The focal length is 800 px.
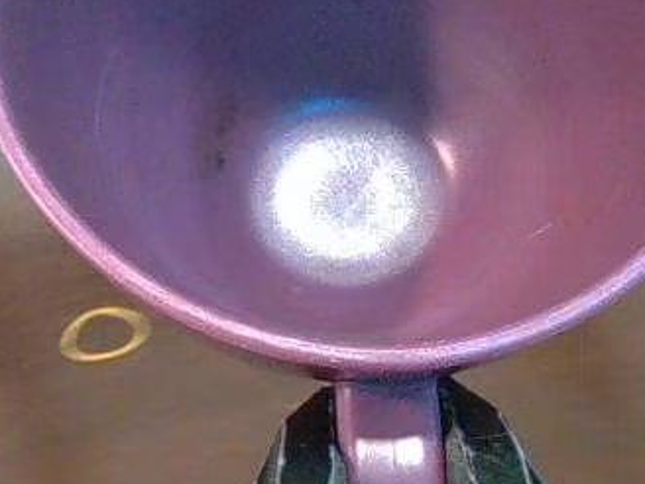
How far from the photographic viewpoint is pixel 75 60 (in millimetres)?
107

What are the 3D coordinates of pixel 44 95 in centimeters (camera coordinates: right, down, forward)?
(-3.3, -1.7, 9.6)

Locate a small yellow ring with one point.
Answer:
(101, 333)

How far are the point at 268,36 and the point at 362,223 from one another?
0.037 meters

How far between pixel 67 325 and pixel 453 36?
0.292 metres

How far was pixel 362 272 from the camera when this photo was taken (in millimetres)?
147

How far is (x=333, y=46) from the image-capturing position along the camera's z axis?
14.8 centimetres

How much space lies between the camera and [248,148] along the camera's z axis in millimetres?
149

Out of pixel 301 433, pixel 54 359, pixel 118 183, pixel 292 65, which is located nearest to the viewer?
pixel 301 433

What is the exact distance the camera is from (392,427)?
8.6 cm

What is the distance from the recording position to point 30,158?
3.16 inches

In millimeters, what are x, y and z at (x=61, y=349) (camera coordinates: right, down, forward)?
(-120, 50, 367)

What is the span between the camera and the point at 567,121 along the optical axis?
5.07 inches

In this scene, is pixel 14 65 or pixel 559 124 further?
pixel 559 124

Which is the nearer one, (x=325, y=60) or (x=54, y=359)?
(x=325, y=60)

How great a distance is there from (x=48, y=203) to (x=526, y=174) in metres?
0.085

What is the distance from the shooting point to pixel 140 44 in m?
0.124

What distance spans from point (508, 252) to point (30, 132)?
0.256ft
